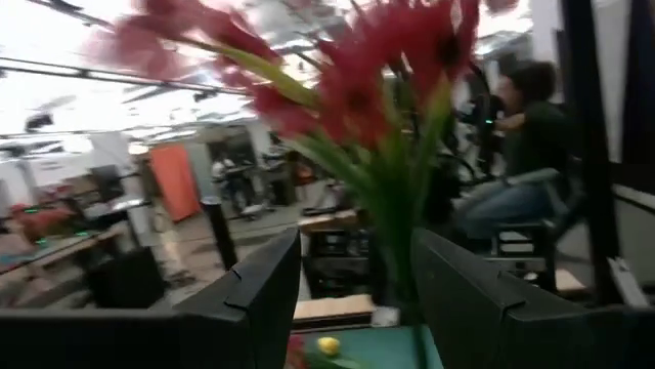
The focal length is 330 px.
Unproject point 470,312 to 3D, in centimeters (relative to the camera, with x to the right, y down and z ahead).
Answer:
(3.0, 2.7, 7.1)

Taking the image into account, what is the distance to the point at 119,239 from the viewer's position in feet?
11.621

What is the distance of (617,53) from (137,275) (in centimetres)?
476.8

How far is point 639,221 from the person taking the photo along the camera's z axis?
262.8cm

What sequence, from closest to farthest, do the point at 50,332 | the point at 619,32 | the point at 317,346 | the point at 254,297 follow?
the point at 50,332, the point at 254,297, the point at 317,346, the point at 619,32

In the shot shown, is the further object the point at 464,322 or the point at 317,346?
the point at 317,346

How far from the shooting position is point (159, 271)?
3.523 m

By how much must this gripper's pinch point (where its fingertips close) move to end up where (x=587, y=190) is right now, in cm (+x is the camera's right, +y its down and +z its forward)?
(43.3, -1.4, 45.4)

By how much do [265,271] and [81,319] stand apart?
0.134 feet

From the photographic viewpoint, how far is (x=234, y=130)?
17.439 ft

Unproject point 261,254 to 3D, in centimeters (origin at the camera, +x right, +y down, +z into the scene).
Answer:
(-1.7, 1.6, 8.1)

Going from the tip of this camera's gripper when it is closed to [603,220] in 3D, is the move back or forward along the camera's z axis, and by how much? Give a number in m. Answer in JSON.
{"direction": "forward", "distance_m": 0.459}

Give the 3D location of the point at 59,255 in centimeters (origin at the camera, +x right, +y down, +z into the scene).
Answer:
(-240.5, 60.8, 292.1)

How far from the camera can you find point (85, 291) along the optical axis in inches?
129.22

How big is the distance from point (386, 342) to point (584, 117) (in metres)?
0.541

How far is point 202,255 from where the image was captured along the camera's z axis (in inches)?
172.73

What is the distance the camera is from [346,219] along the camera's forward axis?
174.1 centimetres

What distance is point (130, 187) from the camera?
3.893 meters

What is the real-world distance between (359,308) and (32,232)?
12.122ft

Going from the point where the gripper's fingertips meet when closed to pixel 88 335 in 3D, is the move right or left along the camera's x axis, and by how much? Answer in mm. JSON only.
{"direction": "left", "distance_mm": 35}

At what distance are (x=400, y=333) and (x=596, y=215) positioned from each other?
1.378 feet

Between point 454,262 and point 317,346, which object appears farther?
point 317,346

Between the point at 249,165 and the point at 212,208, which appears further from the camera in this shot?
the point at 249,165

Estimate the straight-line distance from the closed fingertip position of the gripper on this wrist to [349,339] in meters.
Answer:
0.671

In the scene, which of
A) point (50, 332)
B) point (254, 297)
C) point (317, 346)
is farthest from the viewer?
point (317, 346)

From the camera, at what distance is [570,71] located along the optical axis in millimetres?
536

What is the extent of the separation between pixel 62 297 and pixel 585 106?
13.016ft
